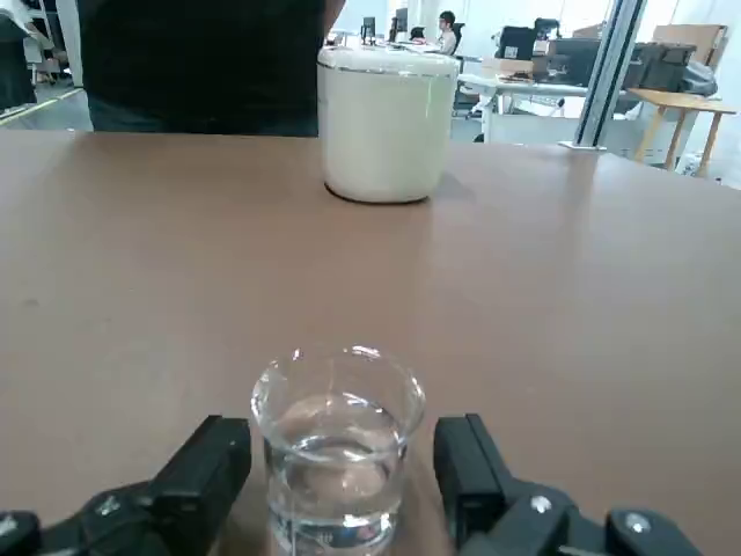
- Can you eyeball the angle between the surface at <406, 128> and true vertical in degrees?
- Approx. 5 degrees.
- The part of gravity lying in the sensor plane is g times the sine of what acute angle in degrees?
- Approx. 61 degrees.
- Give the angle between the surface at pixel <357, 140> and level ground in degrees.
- Approx. 83 degrees.
